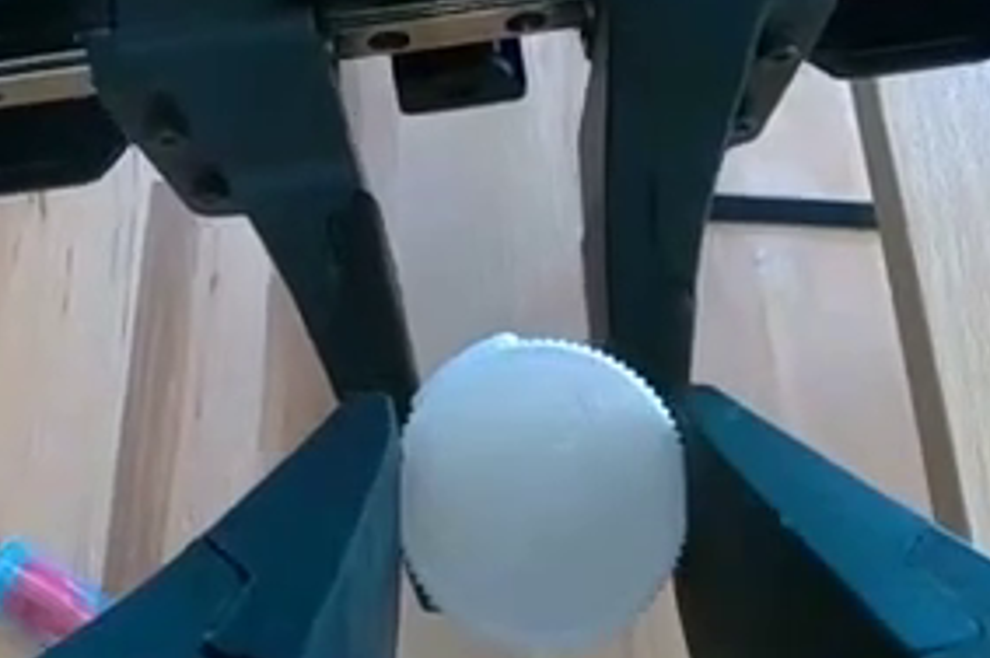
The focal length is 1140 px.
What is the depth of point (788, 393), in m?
0.396
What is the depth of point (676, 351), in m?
0.160
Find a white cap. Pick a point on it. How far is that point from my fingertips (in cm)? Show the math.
Where the fingertips would meet: at (540, 434), depth ≈ 10.9 cm
White cap: at (543, 488), depth ≈ 9.7 cm
Forward = object depth − fingertip depth = 9.7 − 10.9 = -1.2 cm
Right of the fingertips ≈ -0.1 cm
Down from the fingertips ≈ 0.3 cm
Total distance = √(forward² + right² + down²) = √((-1.2)² + (-0.1)² + 0.3²) = 1.2 cm
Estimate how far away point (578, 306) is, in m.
0.406
